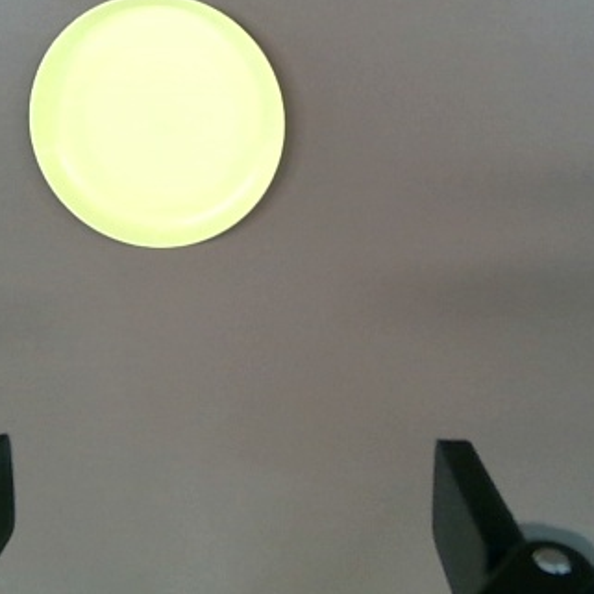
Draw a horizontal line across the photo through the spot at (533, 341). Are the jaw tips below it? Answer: Yes.
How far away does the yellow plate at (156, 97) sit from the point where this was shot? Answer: 0.524 m.
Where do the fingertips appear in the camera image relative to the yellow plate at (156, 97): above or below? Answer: Below.
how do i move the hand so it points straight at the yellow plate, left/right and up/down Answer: 0.075 m left, 0.090 m up.
